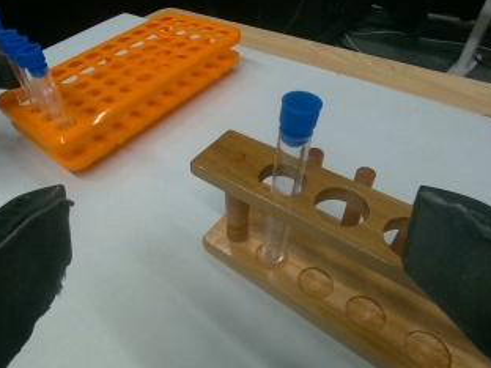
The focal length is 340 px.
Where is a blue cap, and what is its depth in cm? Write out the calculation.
Position in the image: (302, 104)
Edge pixels: (301, 92), (301, 143)
Size in the image = 143 - 92 = 51 px
Physical size ≈ 2.1 cm
Depth = focal length · physical size / size in the image = 340 · 2.1 / 51 = 14.0 cm
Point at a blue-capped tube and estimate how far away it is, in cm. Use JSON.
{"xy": [44, 92], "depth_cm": 25.7}
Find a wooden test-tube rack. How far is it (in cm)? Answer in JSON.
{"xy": [342, 280], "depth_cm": 19.8}
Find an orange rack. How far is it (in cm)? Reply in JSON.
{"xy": [132, 77], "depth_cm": 33.0}
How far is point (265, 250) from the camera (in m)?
0.21
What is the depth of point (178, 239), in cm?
25.0
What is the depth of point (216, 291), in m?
0.22
